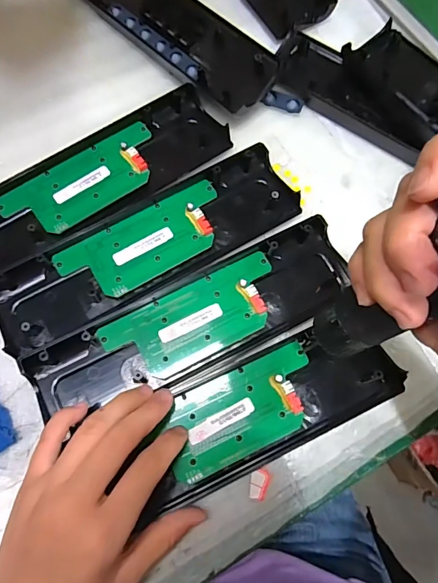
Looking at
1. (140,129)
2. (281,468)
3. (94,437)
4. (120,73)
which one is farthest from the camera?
(120,73)

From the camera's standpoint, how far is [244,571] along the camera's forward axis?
1.279ft

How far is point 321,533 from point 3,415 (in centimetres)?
34.6

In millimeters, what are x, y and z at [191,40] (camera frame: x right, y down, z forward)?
(-26, -233, 373)

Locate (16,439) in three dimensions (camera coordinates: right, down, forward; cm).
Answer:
(-14.0, 10.2, 27.7)

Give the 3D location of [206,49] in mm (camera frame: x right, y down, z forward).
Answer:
(-12, -221, 368)

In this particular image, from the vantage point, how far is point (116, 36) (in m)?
0.387

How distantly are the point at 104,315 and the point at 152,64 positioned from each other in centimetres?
24.5

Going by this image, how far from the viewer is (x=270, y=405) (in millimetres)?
280

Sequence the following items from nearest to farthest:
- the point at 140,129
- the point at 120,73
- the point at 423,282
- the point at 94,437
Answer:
1. the point at 423,282
2. the point at 94,437
3. the point at 140,129
4. the point at 120,73

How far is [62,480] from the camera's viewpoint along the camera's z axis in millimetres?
218

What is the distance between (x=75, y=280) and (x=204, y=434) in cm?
15.1

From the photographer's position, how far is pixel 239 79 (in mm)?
360

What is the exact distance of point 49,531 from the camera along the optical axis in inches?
8.16

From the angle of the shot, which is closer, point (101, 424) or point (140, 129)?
point (101, 424)

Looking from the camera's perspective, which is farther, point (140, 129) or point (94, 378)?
point (140, 129)

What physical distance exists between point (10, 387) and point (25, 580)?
0.410 ft

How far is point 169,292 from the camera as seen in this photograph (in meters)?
0.307

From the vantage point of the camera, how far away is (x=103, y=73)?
1.250 ft

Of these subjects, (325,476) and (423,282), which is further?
(325,476)

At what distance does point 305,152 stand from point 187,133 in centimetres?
10.7

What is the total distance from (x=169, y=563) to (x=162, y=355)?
0.133m

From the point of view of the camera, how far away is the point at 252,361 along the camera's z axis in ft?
0.960
